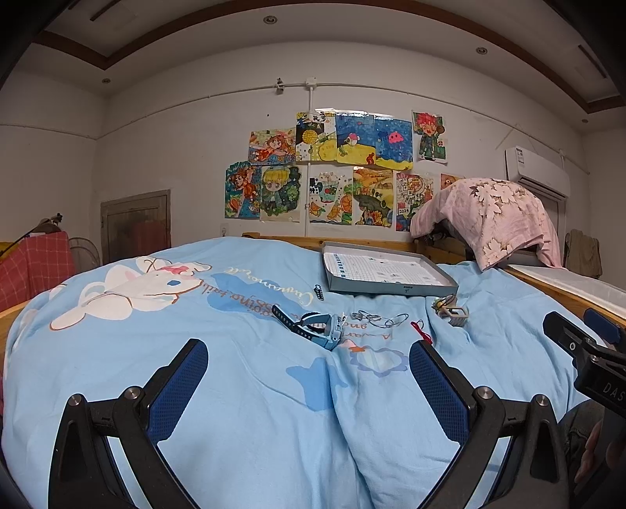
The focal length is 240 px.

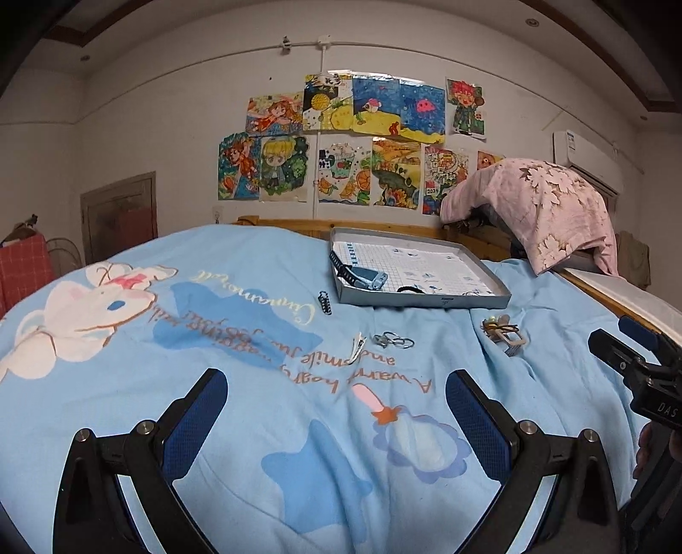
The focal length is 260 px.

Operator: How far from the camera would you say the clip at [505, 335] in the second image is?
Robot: approx. 31.6 cm
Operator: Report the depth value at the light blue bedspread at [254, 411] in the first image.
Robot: approx. 18.6 cm
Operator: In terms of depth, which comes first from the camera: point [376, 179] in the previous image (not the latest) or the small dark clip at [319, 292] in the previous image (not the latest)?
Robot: the small dark clip at [319, 292] in the previous image (not the latest)
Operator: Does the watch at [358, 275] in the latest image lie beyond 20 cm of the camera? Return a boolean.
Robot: true
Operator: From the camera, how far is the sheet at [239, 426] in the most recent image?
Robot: approx. 17.3 cm
